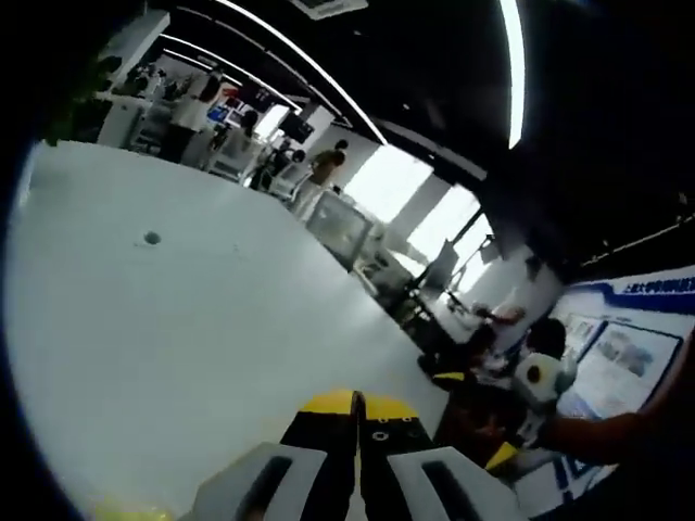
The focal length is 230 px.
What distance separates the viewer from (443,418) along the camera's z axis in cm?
47.0

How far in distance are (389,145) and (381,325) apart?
17.183 ft

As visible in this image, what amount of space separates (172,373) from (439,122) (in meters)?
4.07

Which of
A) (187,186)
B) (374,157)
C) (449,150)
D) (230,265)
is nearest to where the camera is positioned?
(230,265)

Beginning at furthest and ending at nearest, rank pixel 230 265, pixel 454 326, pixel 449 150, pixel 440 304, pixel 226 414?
pixel 449 150 → pixel 440 304 → pixel 454 326 → pixel 230 265 → pixel 226 414

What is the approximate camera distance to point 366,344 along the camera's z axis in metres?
0.55

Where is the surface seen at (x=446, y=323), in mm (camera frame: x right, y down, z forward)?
(330, 159, 811)

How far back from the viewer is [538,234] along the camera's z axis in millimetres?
2986

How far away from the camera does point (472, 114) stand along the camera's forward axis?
213.8cm

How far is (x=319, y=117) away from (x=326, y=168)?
3.16 m

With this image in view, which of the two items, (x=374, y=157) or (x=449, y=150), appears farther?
(x=374, y=157)

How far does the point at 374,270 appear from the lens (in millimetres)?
2336

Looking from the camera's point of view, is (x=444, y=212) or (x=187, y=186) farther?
(x=444, y=212)

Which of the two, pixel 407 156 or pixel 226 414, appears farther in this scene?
pixel 407 156

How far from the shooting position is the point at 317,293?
593 mm

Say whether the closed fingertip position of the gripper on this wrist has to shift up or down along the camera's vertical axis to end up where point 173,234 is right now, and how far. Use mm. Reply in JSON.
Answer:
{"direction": "up", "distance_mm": 146}

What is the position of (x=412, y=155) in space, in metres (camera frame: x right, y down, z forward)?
(1.178, -2.803, 4.460)

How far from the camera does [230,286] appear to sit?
1.254ft

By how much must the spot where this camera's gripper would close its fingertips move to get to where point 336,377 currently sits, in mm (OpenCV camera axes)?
(-38, 120, 260)

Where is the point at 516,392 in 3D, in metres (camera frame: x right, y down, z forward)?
(0.222, 0.156, 0.240)

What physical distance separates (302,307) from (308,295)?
64 millimetres

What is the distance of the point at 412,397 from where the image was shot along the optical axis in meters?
0.47

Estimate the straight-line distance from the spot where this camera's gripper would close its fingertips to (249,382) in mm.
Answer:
216

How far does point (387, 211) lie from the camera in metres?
4.66

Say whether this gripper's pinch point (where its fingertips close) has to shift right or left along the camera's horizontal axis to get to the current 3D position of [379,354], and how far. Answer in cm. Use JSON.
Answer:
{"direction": "right", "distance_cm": 5.3}

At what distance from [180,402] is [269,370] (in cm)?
14.9

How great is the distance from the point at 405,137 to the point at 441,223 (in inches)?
75.79
